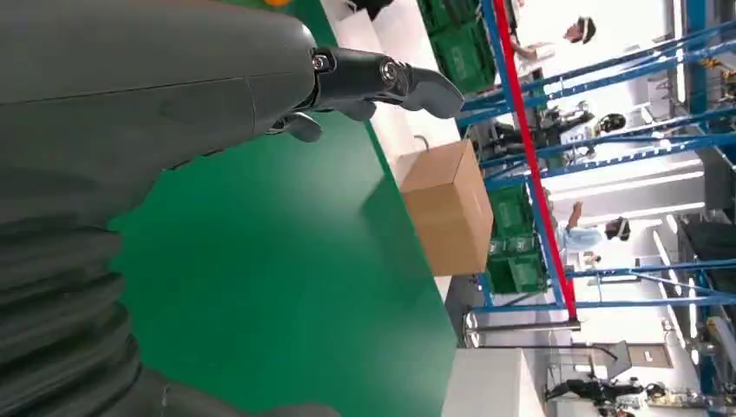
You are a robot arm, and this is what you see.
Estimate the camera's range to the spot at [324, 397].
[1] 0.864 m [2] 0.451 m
2
